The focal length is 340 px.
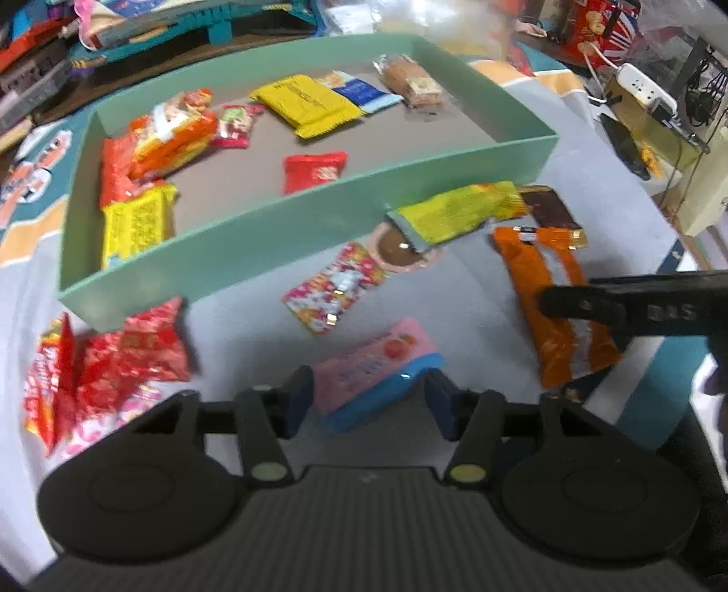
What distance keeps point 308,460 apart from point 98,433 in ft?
0.41

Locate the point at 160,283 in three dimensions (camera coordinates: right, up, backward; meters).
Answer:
(-0.115, 0.005, -0.164)

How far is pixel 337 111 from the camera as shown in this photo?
0.27 metres

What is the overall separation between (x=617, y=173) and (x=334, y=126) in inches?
14.04

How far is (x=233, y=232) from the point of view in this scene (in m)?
0.17

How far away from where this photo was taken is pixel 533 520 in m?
0.04

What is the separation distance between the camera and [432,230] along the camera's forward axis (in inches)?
8.02

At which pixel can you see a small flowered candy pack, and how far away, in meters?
(331, 291), 0.204 meters

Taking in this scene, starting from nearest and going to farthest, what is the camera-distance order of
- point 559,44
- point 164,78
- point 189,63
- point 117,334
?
point 117,334 < point 164,78 < point 189,63 < point 559,44

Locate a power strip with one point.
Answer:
[645,89]

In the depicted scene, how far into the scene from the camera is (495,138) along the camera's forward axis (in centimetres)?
30.4

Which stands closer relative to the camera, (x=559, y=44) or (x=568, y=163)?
(x=568, y=163)

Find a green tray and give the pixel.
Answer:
(291, 237)

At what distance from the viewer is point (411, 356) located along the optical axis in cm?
17.6

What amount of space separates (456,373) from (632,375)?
149 mm

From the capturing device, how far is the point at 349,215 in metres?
0.20

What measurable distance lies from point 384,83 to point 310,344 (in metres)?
0.31

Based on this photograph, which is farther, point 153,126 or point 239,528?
point 153,126

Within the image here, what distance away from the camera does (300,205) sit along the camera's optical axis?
0.571 ft

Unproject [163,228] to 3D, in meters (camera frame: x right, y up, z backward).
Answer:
(-0.135, 0.042, -0.192)
